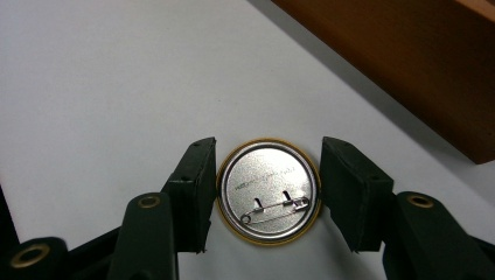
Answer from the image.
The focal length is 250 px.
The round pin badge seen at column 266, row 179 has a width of 0.04 m.
